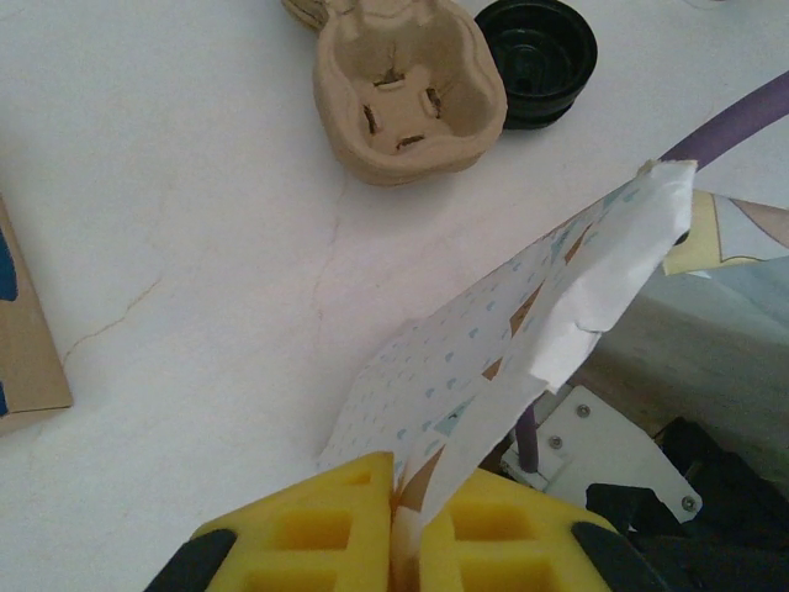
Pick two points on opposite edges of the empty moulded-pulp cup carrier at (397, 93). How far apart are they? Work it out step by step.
Real size ≈ 11.5 cm
Endpoints: (313, 93), (506, 93)
Size in the image = 506 - 313 = 193 px
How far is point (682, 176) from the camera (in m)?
0.081
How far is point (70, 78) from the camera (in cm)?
32.7
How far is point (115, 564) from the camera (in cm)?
28.7
